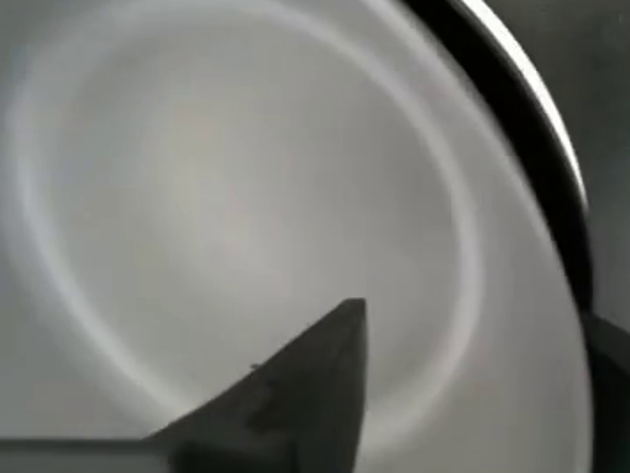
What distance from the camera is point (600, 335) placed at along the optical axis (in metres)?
0.081

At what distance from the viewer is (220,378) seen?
176mm

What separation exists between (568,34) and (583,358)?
95mm

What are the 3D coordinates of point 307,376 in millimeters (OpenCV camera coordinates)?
(-1, 18, 74)

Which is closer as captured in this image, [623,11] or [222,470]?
[222,470]

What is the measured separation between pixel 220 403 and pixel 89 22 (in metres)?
0.116

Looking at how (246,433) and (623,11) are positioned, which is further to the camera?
(623,11)

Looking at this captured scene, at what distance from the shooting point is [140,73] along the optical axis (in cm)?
15.3

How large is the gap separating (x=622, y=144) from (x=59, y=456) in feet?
0.492

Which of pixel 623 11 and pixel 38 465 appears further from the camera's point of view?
pixel 623 11

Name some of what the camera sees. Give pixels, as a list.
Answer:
- grey bowl [165,183]

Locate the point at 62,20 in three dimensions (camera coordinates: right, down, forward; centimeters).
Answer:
(-6.1, -5.3, 15.0)

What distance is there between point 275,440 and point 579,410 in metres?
0.050

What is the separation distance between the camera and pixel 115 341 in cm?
18.6

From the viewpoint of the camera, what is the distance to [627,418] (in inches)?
2.70

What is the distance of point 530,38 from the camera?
14.2 cm

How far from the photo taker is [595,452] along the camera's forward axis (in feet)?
0.258

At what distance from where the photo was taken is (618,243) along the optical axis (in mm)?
156
